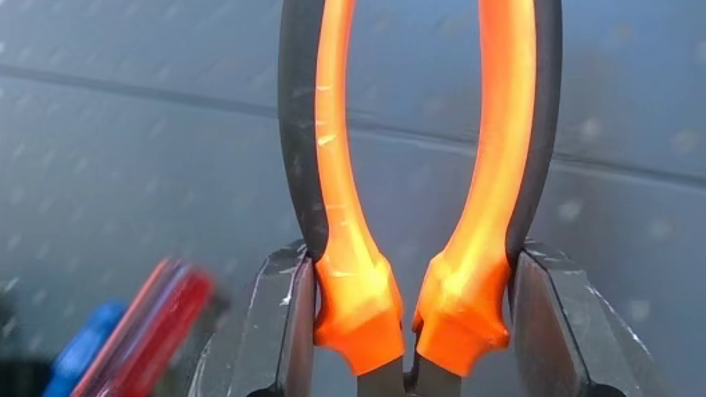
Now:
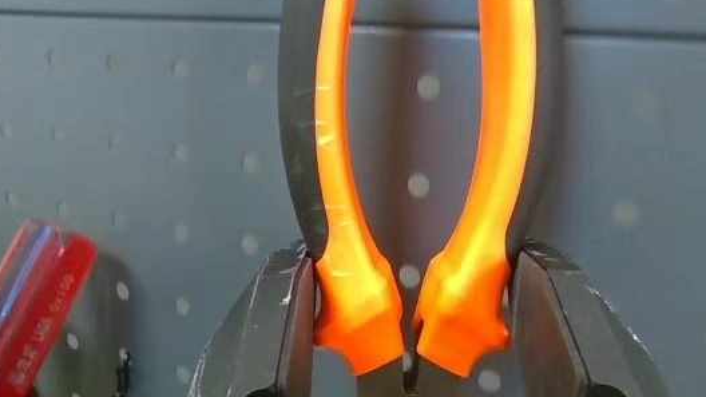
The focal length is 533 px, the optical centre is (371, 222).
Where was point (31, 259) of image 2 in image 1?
[165, 290]
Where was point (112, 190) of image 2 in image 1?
[229, 239]
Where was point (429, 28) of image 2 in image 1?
hidden
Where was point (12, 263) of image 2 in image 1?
[151, 291]
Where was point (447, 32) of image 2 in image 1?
hidden
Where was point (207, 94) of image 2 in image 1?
hidden
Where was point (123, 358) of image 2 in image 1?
hidden
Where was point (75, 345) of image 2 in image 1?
[177, 362]
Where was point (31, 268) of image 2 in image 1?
[164, 296]
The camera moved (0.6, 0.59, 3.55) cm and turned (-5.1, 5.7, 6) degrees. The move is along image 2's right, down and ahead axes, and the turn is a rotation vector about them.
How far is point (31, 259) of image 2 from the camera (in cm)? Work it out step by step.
Match in image 1: (165, 290)
Lens distortion: small
Corrected for the turn = (165, 290) rotated by (5.1, -5.7, -6) degrees = (110, 269)
Disparity in x = 110 - 31 = 79 px
Pixels from centre = 110 - 371 = -261 px
Depth = (focal length * move right - pixels from centre * move ahead) / disparity = (533 * 0.6 - (-261) * 3.55) / 79 = (319.8 - (-926.55)) / 79 = 1246.35 / 79 = 15.8 cm
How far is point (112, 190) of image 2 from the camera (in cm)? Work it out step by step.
Match in image 1: (229, 239)
Lens distortion: small
Corrected for the turn = (229, 239) rotated by (5.1, -5.7, -6) degrees = (171, 209)
Disparity in x = 171 - 112 = 59 px
Pixels from centre = 171 - 371 = -200 px
Depth = (focal length * move right - pixels from centre * move ahead) / disparity = (533 * 0.6 - (-200) * 3.55) / 59 = (319.8 - (-710)) / 59 = 1029.8 / 59 = 17.5 cm
